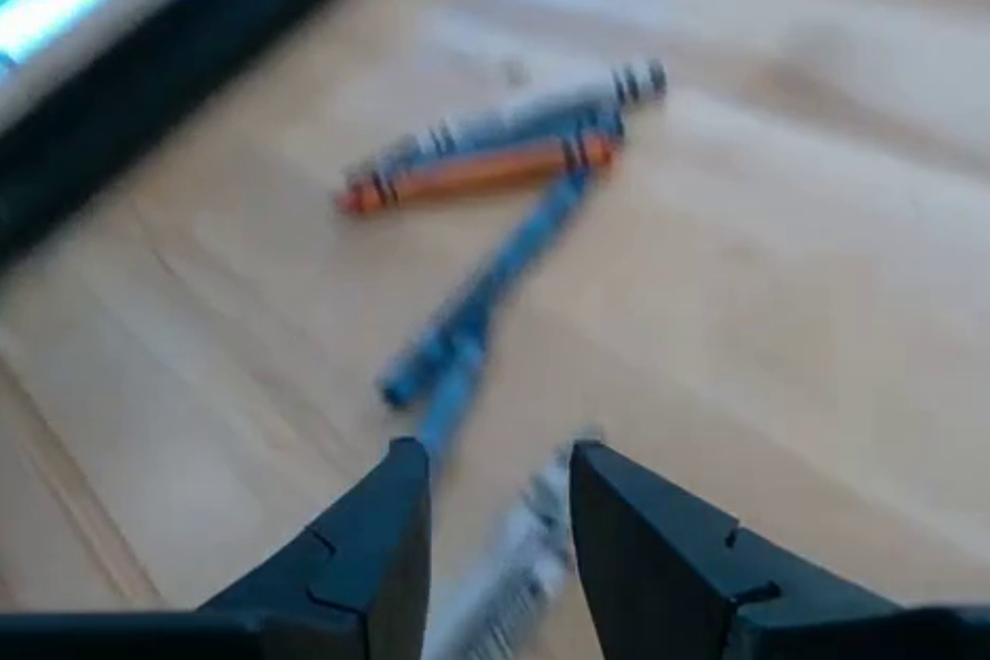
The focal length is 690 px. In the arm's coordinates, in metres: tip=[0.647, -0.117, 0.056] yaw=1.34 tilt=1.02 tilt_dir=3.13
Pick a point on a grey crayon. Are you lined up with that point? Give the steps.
Grey crayon: pixel (502, 582)
Going straight down, the gripper lands at: (568, 559)
Offset right in the picture ≈ -0.015 m
Offset up in the picture ≈ -0.003 m
Picture right, in the arm's axes = (cos(yaw), sin(yaw)) = (cos(1.34), sin(1.34)) = (0.229, 0.973)
Picture up, in the arm's axes = (-sin(yaw), cos(yaw)) = (-0.973, 0.229)
Move = offset right × picture right + offset up × picture up = -0.015 × (0.229, 0.973) + (-0.003) × (-0.973, 0.229) = (-0.001, -0.015) m
Goal = tip + move = (0.647, -0.117) + (-0.001, -0.015) = (0.646, -0.132) m
Distance to move = √((-0.001)² + (-0.015)²) = 0.015 m
Lined up (within 0.02 m)? 0.015 < 0.02, so yes
